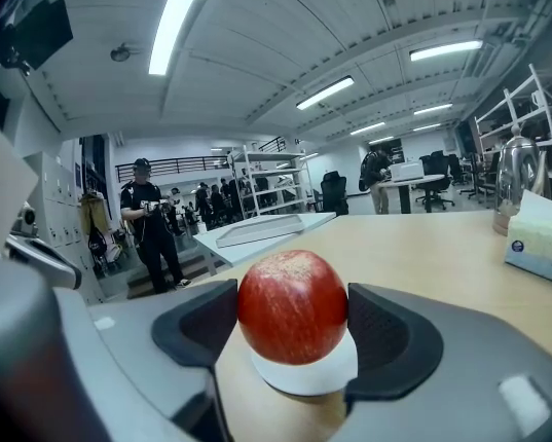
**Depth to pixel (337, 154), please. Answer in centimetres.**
482.4

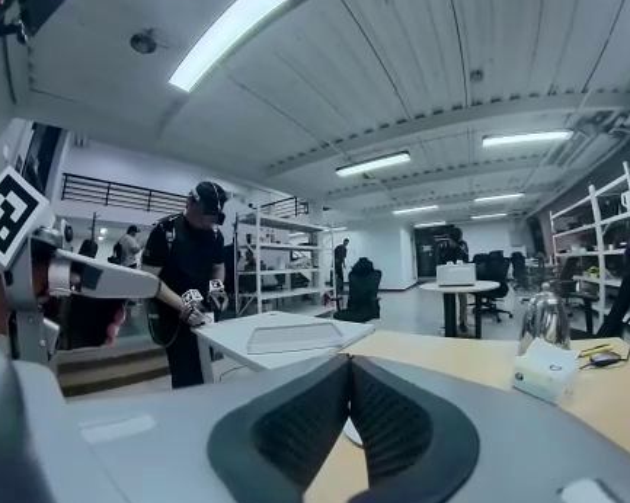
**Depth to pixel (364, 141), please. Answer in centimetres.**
276.4

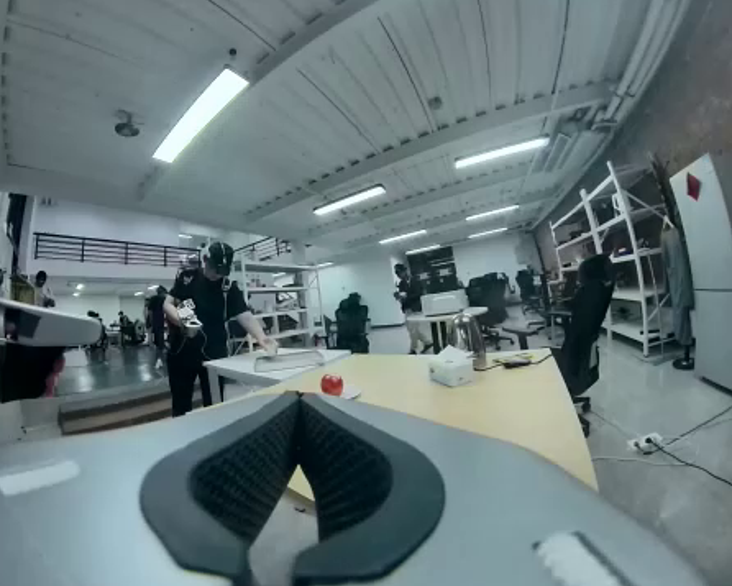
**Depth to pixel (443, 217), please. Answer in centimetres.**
557.8

